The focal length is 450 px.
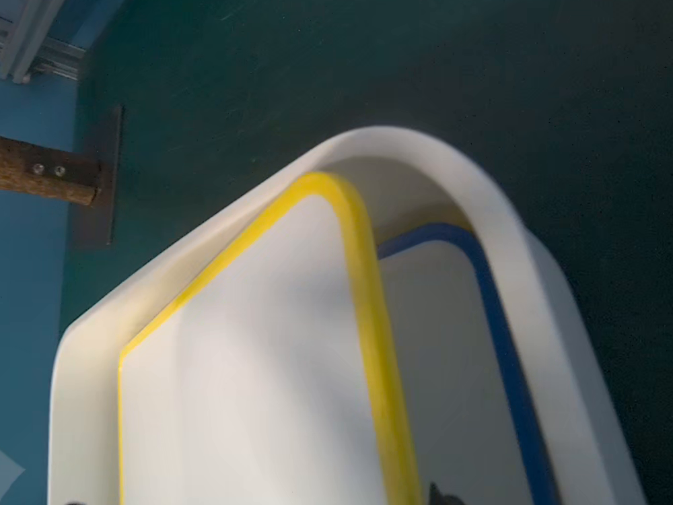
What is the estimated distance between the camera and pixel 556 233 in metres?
0.170

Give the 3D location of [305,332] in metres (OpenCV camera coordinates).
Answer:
(-0.011, 0.024, 0.146)

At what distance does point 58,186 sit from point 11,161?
5.2 cm

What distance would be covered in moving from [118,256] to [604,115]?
405mm

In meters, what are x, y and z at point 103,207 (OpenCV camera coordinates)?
(-0.264, -0.049, 0.474)

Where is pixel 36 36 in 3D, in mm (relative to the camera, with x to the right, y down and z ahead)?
(-366, -247, 502)

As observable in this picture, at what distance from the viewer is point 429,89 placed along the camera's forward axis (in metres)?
0.209

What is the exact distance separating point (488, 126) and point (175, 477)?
19.1 cm

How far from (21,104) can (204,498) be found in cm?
61.4

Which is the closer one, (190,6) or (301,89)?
(301,89)

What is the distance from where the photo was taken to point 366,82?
0.767ft

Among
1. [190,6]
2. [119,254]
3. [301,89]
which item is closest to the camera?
[301,89]

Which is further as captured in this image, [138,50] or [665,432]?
[138,50]

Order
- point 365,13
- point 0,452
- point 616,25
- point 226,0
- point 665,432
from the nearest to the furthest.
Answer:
point 665,432, point 616,25, point 365,13, point 226,0, point 0,452

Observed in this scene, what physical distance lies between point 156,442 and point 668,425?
0.651ft

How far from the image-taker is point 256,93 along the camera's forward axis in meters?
0.296

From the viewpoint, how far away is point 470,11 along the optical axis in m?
0.201

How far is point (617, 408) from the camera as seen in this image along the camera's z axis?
152mm

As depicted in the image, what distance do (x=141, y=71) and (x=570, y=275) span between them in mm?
426

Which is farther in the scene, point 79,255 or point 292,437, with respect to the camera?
point 79,255

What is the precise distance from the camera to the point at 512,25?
19.0 centimetres

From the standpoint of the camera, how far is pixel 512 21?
0.623 ft

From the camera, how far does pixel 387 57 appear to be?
227mm
